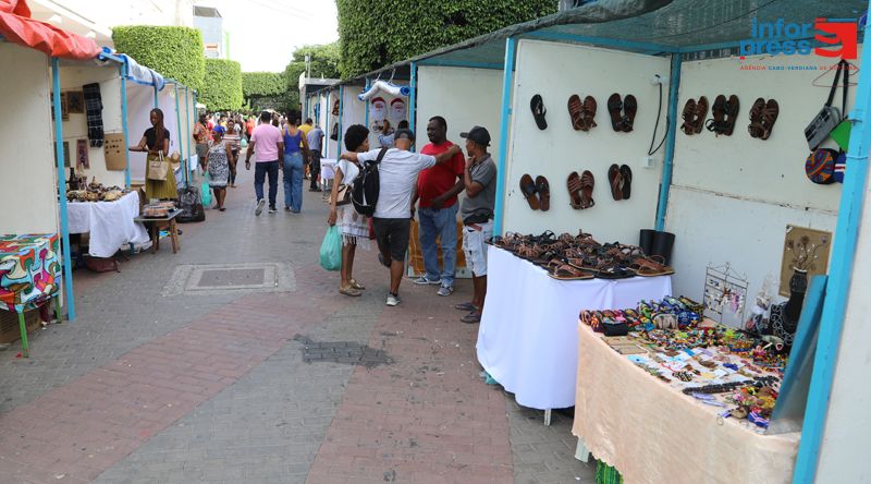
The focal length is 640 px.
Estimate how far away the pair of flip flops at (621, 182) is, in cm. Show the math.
Edge pixels: (617, 163), (617, 200)
Real size ≈ 30.3 cm
Size in the image = 200 - 163 = 37 px
Depth = focal length × real size / size in the image = 640 × 30.3 / 37 = 524.1 cm
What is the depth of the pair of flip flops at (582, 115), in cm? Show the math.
Edge pixels: (576, 94), (576, 130)
Real size ≈ 28.2 cm
Size in the image = 130 - 94 = 36 px
Depth = focal length × real size / size in the image = 640 × 28.2 / 36 = 501.3 cm
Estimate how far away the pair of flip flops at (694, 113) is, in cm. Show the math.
Edge pixels: (701, 96), (692, 135)
Real size ≈ 31.5 cm
Size in the image = √((701 - 692)² + (135 - 96)²) = 40 px
Depth = focal length × real size / size in the image = 640 × 31.5 / 40 = 504.0 cm
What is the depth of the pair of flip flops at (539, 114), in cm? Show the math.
Edge pixels: (533, 94), (544, 130)
Real size ≈ 27.8 cm
Size in the image = √((544 - 533)² + (130 - 94)²) = 38 px
Depth = focal length × real size / size in the image = 640 × 27.8 / 38 = 468.2 cm
